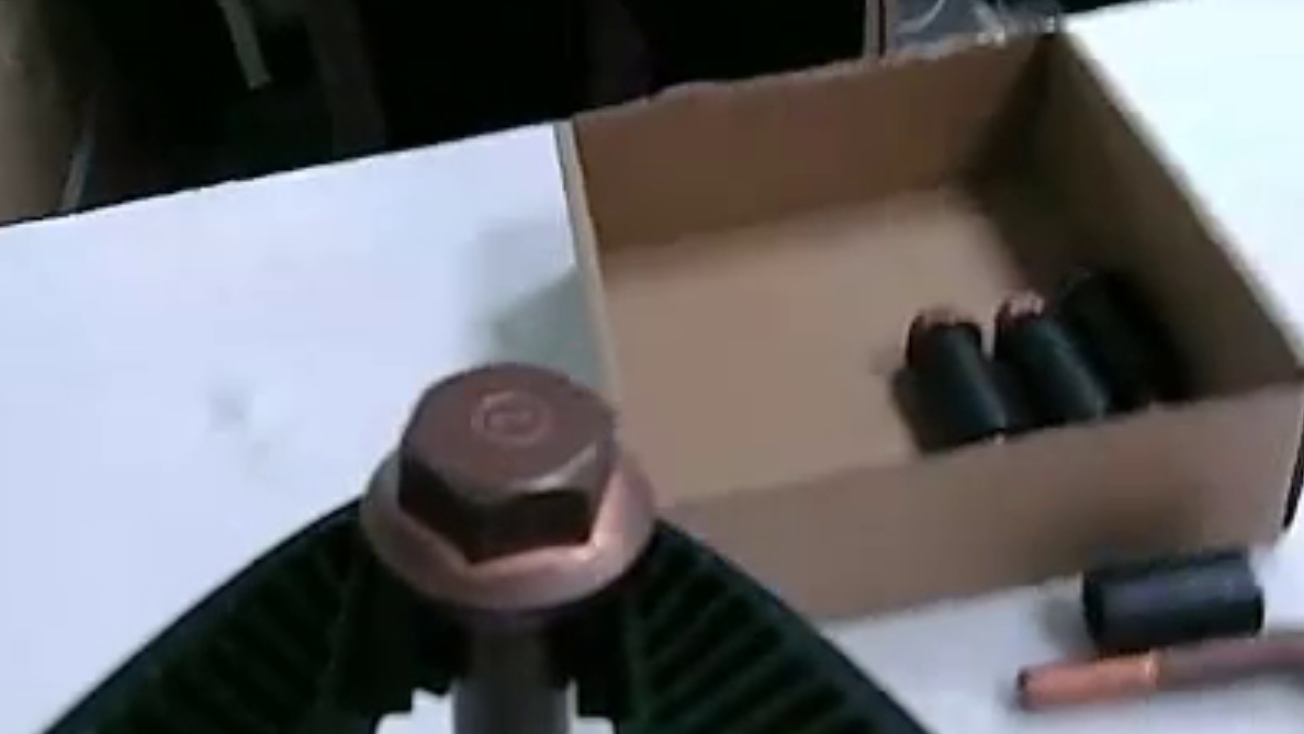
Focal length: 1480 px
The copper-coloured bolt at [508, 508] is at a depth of 11 centimeters.
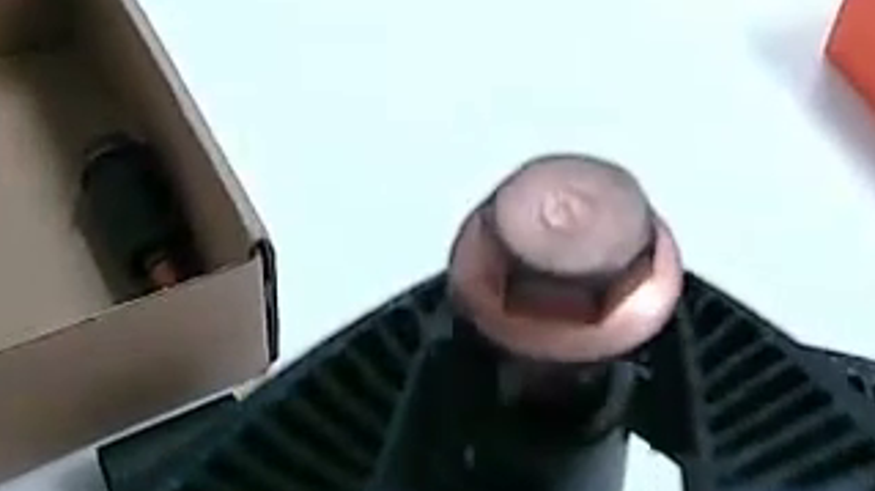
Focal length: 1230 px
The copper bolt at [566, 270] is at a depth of 12 centimeters.
